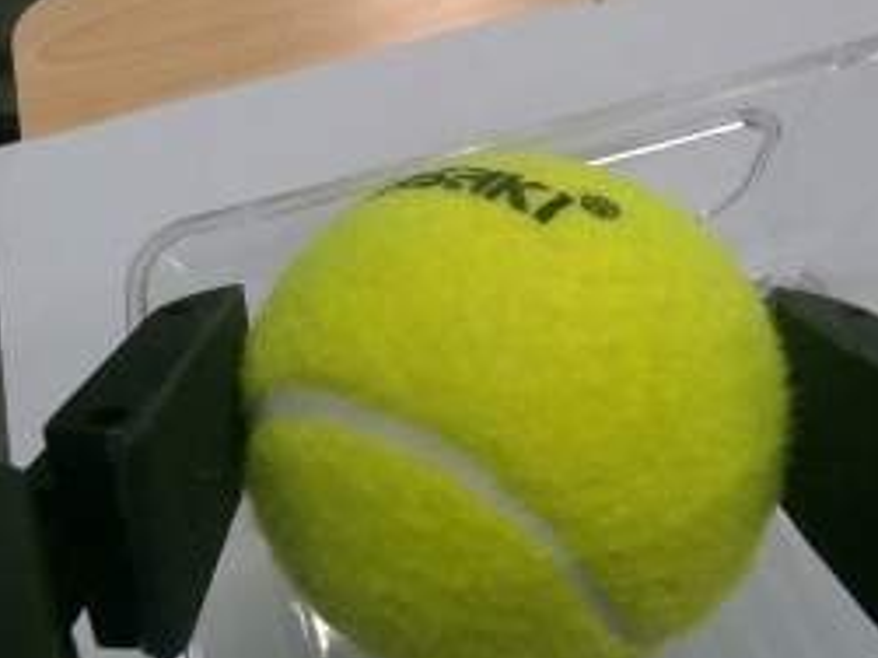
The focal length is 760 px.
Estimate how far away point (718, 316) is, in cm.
8.5
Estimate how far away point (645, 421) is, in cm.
7.8
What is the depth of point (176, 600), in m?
0.083
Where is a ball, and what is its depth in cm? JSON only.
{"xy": [515, 418], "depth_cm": 7.6}
